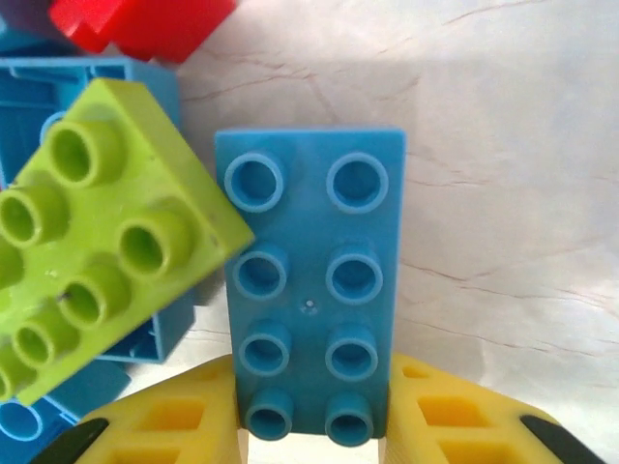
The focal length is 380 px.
camera range to the spot at 471,211 (millimeters):
91
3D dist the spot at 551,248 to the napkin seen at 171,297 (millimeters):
Not in view.
